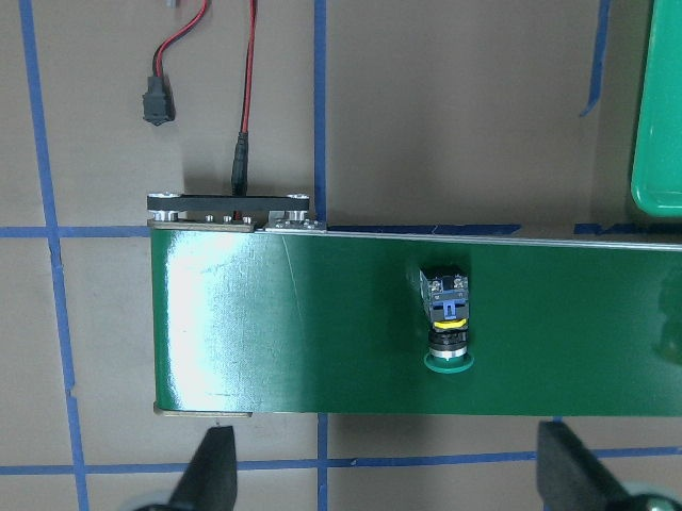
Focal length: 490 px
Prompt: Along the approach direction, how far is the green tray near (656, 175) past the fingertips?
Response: 30.9 centimeters.

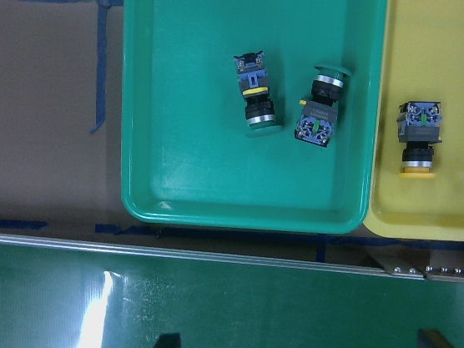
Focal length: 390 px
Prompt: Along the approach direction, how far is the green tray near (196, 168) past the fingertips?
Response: 26.1 centimeters.

